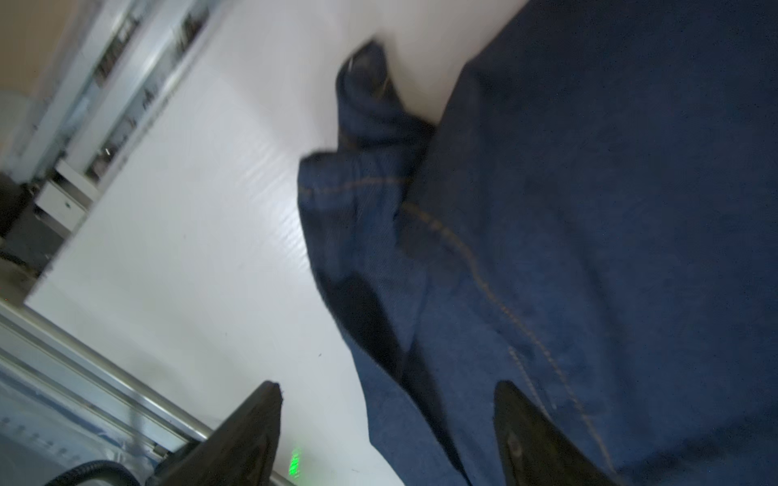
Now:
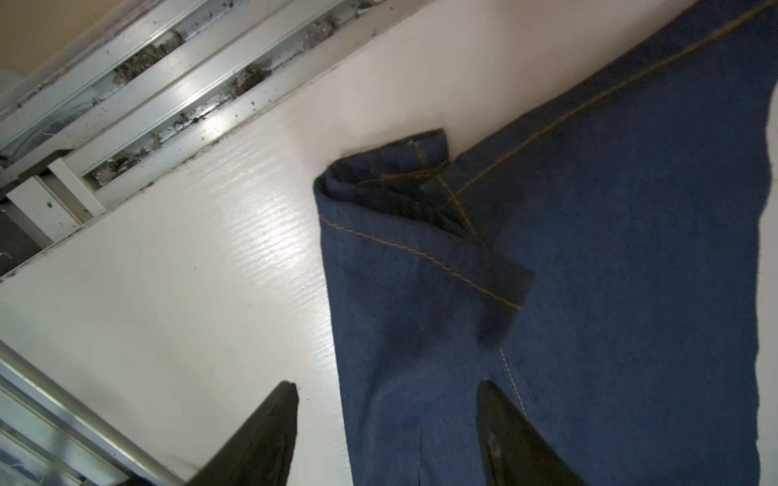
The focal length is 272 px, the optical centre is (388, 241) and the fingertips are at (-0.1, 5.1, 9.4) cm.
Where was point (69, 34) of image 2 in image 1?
[46, 46]
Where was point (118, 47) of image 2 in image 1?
[91, 49]
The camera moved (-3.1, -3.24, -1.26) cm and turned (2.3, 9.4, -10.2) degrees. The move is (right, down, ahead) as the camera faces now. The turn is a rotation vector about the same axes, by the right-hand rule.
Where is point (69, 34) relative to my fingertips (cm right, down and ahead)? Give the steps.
In image 1: (46, 46)
Lens distortion: small
Without the rotation = (46, 46) rotated by (-2.3, -9.4, 10.2) degrees = (-28, -58)
Shift in x = -28 − 69 = -97 px
Pixels from centre = -28 − 388 = -416 px
Depth = (focal length × move right − pixels from centre × move ahead) / shift = (272 × (-3.1) − (-416) × (-1.26)) / (-97) = (-843.2 − 524.16) / (-97) = -1367.36 / (-97) = 14.1 cm
Right of the camera ≈ -16.6 cm
Down from the camera ≈ -10.1 cm
From the fingertips = (right, down, depth) − fingertips = (-16.6, -10.1, 14.1) − (-0.1, 5.1, 9.4) = (-16.5, -15.2, 4.7) cm
Between the fingers? no
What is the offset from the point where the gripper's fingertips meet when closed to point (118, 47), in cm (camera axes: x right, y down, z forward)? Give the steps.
In image 1: (91, 49)
Lens distortion: small
Without the rotation = (91, 49) rotated by (-2.3, -9.4, 10.2) degrees = (35, -36)
Shift in x = 35 − 118 = -83 px
Pixels from centre = 35 − 388 = -353 px
Depth = (focal length × move right − pixels from centre × move ahead) / shift = (272 × (-3.1) − (-353) × (-1.26)) / (-83) = (-843.2 − 444.78) / (-83) = -1287.98 / (-83) = 15.5 cm
Right of the camera ≈ -15.4 cm
Down from the camera ≈ -10.4 cm
From the fingertips = (right, down, depth) − fingertips = (-15.4, -10.4, 15.5) − (-0.1, 5.1, 9.4) = (-15.3, -15.5, 6.1) cm
Between the fingers? no
